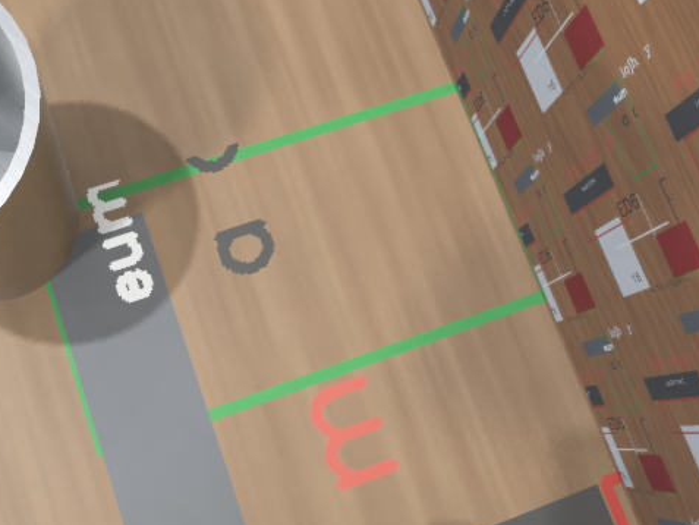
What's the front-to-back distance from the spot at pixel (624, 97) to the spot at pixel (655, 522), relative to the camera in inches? 7.4 in
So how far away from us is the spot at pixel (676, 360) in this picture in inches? 27.0 in
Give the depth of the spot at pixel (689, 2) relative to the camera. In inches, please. 21.0 in
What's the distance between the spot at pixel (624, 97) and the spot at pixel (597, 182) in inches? 4.0 in
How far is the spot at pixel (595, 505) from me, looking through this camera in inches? 9.1 in
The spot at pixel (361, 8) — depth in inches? 10.2 in
